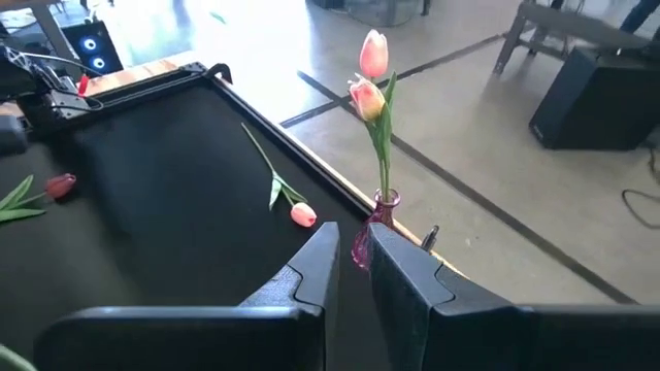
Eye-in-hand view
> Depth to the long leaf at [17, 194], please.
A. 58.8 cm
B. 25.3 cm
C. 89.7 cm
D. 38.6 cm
A
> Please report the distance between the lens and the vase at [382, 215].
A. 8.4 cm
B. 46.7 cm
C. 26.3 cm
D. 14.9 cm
B
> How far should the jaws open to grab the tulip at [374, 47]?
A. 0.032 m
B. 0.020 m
A
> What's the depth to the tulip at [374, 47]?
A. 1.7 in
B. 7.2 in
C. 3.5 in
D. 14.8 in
D
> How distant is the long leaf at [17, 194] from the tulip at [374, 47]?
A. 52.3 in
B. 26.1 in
B
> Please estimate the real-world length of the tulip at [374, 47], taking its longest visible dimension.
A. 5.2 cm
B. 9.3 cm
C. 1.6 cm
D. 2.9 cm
A
